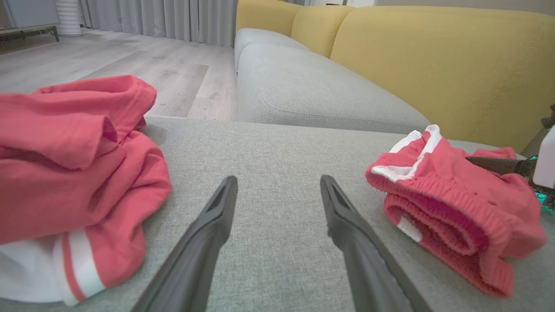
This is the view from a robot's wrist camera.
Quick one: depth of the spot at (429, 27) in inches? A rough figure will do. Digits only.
28

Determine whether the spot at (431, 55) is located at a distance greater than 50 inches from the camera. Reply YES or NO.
NO.

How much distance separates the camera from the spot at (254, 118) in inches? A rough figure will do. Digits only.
21

